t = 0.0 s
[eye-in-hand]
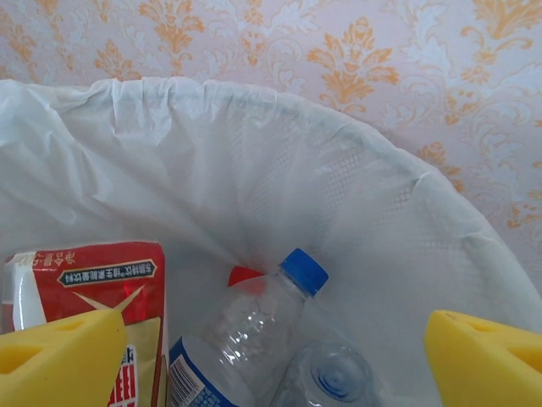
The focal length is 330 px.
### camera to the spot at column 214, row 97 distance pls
19 cm

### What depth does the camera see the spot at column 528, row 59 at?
17 cm

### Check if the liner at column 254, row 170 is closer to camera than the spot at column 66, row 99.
no

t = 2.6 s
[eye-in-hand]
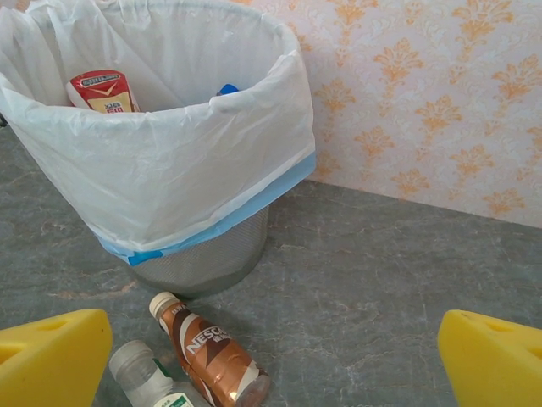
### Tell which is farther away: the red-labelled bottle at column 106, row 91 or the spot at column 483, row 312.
the spot at column 483, row 312

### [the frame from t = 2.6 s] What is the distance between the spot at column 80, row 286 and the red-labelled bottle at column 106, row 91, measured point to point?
26 cm

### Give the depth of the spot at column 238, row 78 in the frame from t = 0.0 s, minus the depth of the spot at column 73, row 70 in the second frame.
-9 cm

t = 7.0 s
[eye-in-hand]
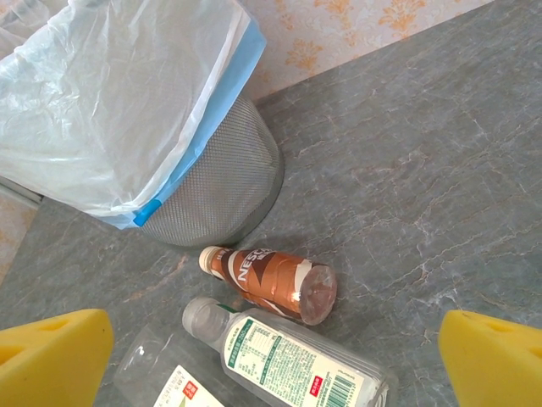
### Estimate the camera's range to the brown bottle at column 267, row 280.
29 cm

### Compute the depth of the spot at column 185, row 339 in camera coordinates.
37 cm

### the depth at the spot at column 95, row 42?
20 cm

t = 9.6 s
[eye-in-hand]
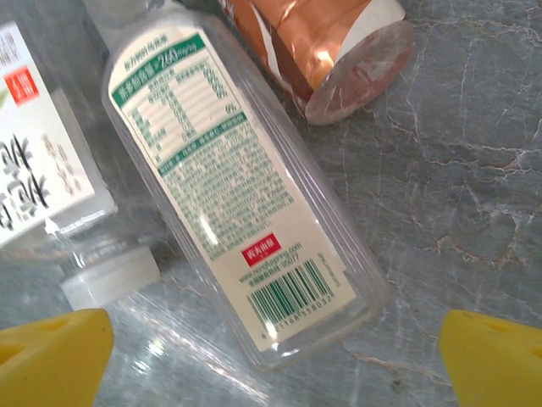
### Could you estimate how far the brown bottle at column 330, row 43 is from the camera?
11 cm

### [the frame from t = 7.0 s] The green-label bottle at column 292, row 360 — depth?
24 cm

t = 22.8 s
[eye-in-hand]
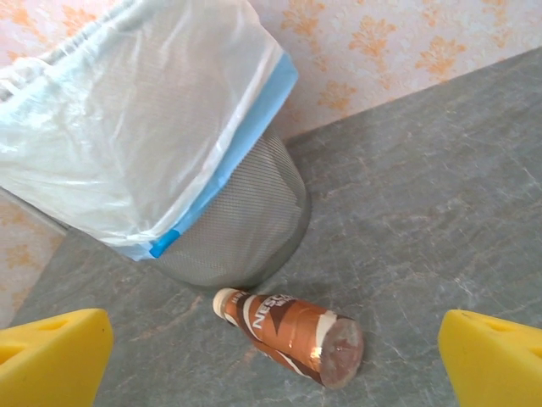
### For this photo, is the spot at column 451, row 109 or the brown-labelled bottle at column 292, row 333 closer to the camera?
the brown-labelled bottle at column 292, row 333

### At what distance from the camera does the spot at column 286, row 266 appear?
38 cm

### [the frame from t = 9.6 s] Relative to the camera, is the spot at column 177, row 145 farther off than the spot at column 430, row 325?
no

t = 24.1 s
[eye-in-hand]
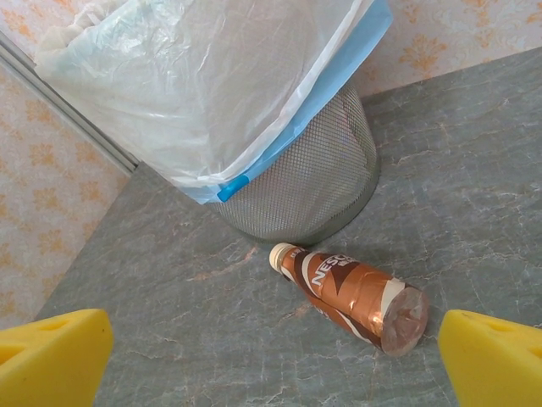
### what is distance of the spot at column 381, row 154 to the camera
41 cm

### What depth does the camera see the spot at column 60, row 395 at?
7 cm

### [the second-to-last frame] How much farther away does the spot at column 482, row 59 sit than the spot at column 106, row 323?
34 cm

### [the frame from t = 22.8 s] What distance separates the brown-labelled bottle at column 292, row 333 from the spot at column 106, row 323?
18 cm

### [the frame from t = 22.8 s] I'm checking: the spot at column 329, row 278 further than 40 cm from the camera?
no

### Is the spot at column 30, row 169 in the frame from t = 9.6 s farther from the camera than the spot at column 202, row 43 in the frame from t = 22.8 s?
no

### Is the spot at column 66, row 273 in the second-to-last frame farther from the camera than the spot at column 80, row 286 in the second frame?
yes

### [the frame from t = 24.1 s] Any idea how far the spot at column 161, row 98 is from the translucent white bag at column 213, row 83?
3 cm

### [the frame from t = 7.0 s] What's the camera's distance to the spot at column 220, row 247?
40 cm

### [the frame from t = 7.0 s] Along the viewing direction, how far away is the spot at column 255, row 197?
39 cm

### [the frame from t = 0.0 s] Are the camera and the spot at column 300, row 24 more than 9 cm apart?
yes

